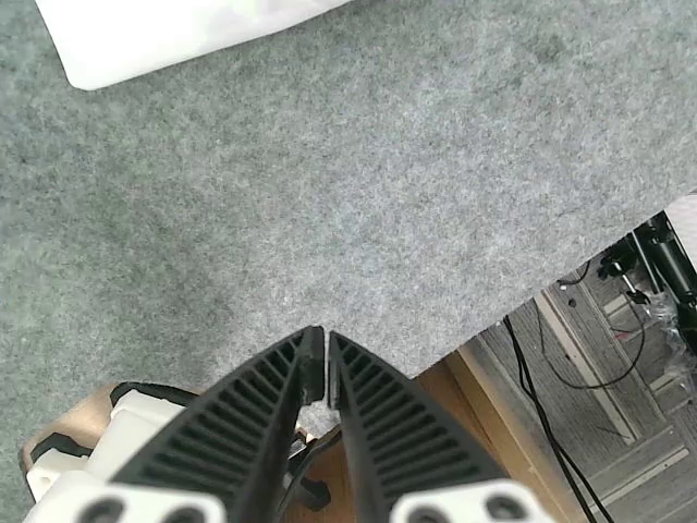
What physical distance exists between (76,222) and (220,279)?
6.9 cm

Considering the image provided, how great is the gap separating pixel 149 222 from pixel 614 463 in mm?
1382

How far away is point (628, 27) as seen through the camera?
227mm

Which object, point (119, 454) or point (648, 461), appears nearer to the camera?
point (119, 454)

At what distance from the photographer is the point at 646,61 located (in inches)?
9.15

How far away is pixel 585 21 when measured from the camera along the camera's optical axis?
224 millimetres

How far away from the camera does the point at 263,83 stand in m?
0.217

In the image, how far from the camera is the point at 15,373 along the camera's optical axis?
24.5cm

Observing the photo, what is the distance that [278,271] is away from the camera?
24.3cm

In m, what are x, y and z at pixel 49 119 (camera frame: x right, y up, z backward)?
(-0.134, 0.062, -0.212)

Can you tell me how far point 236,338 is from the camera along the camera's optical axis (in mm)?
252

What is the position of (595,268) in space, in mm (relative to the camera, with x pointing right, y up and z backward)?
(514, -14, -1072)

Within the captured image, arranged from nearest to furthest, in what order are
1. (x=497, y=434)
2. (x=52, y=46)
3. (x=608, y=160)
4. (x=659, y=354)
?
1. (x=52, y=46)
2. (x=608, y=160)
3. (x=497, y=434)
4. (x=659, y=354)

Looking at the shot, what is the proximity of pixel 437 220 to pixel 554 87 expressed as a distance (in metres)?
0.082

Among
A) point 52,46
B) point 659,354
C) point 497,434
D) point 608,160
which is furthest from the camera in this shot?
point 659,354

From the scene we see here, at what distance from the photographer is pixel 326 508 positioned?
34.5 cm

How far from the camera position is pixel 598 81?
0.764ft

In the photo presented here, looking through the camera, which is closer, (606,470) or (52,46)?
(52,46)

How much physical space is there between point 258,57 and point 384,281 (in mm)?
121

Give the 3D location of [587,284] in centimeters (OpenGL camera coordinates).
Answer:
(50.0, -4.9, -107.6)

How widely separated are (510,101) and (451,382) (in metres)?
0.274

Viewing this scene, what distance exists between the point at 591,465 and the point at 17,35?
4.679ft
